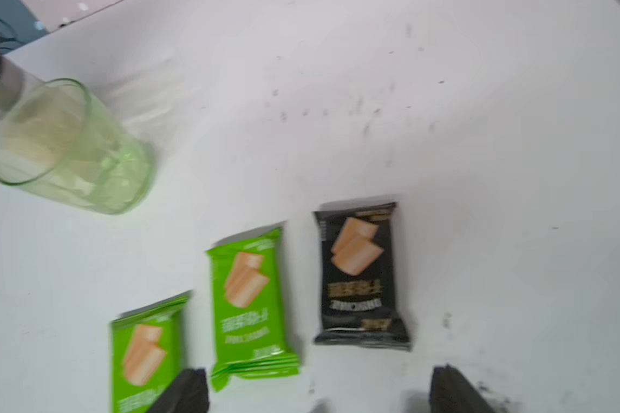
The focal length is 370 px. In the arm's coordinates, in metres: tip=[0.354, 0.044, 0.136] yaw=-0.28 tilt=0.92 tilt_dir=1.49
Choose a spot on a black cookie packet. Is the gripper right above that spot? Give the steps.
Black cookie packet: pixel (359, 288)
Going straight down, the gripper lands at: (371, 372)
Offset right in the image ≈ -0.002 m
Offset up in the image ≈ 0.041 m
Image right, in the arm's axes = (cos(yaw), sin(yaw)) = (cos(-0.28), sin(-0.28)) = (0.961, -0.276)
Image up, in the arm's axes = (-sin(yaw), cos(yaw)) = (0.276, 0.961)
Move = offset right × image right + offset up × image up = -0.002 × (0.961, -0.276) + 0.041 × (0.276, 0.961) = (0.009, 0.040) m
Target = tip + move = (0.354, 0.044) + (0.009, 0.040) = (0.363, 0.084) m
Length of the move = √(0.009² + 0.040²) = 0.041 m
Lined up (within 0.02 m)? 0.041 ≥ 0.02, so no
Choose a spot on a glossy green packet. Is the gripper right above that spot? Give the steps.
Glossy green packet: pixel (254, 353)
Going straight down, the gripper lands at: (371, 372)
Offset right in the image ≈ -0.063 m
Offset up in the image ≈ 0.009 m
Image right, in the arm's axes = (cos(yaw), sin(yaw)) = (cos(-0.28), sin(-0.28)) = (0.961, -0.276)
Image up, in the arm's axes = (-sin(yaw), cos(yaw)) = (0.276, 0.961)
Move = offset right × image right + offset up × image up = -0.063 × (0.961, -0.276) + 0.009 × (0.276, 0.961) = (-0.058, 0.026) m
Target = tip + move = (0.354, 0.044) + (-0.058, 0.026) = (0.296, 0.070) m
Length of the move = √((-0.058)² + 0.026²) = 0.064 m
Lined up (within 0.02 m)? 0.064 ≥ 0.02, so no
